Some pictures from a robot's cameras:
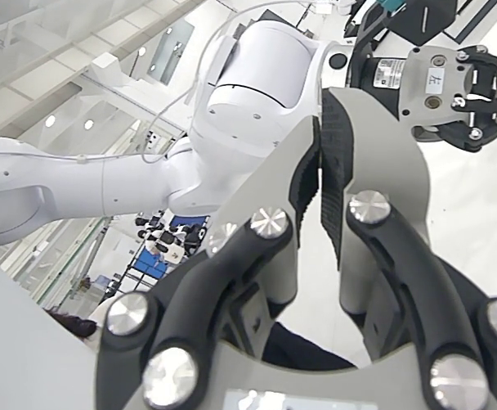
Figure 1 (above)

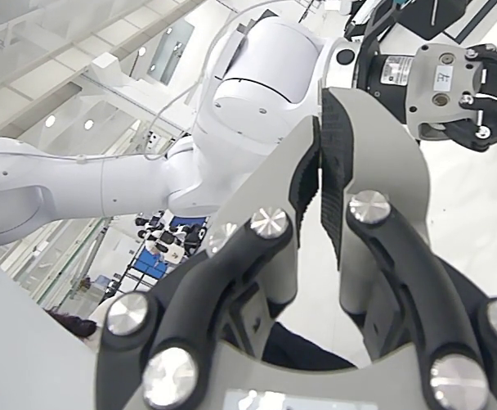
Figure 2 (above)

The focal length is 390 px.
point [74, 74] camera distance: 4550 mm.
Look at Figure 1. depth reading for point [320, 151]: 115 mm.
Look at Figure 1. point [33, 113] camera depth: 4457 mm.
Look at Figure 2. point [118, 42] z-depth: 4895 mm.
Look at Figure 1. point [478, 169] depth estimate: 369 mm.
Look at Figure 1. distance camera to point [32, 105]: 4290 mm.
